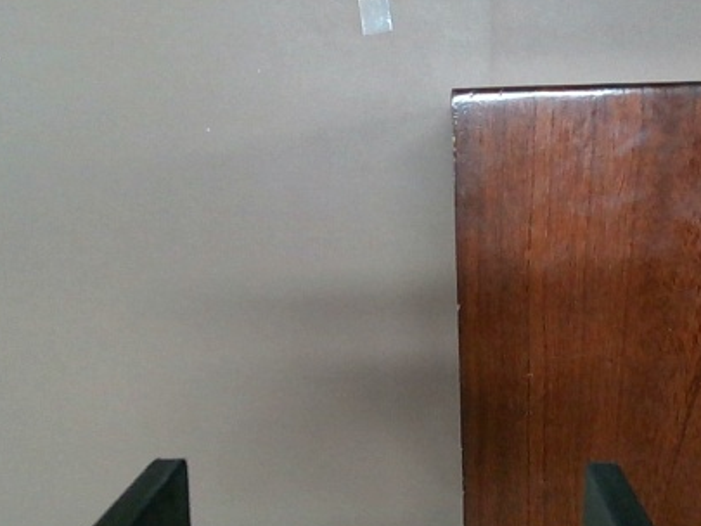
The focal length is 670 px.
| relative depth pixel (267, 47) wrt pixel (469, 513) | 17.3 cm |
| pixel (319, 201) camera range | 56.0 cm |
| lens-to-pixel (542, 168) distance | 33.0 cm |
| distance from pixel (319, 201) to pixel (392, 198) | 6.0 cm |
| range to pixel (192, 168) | 57.0 cm |
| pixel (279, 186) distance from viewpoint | 56.2 cm |
